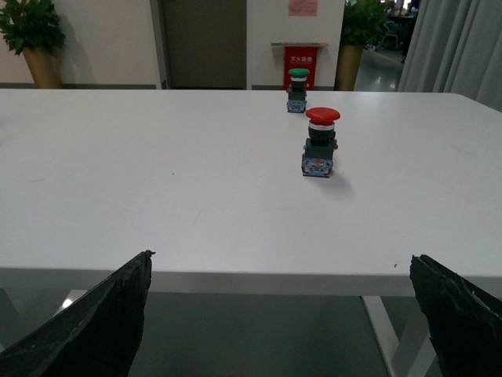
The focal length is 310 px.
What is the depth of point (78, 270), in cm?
24.7
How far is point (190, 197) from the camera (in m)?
0.336
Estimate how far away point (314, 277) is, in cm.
24.3
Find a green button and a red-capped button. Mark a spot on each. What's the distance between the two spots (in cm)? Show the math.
Green button: pixel (296, 72), depth: about 56.4 cm
Red-capped button: pixel (321, 115), depth: about 33.4 cm
Offset in the image plane: about 13.5 cm
Depth offset = 56.4 - 33.4 = 23.0 cm
Total distance = sqrt(offset in the image plane^2 + depth offset^2) = sqrt(13.5^2 + 23.0^2) = 26.7 cm
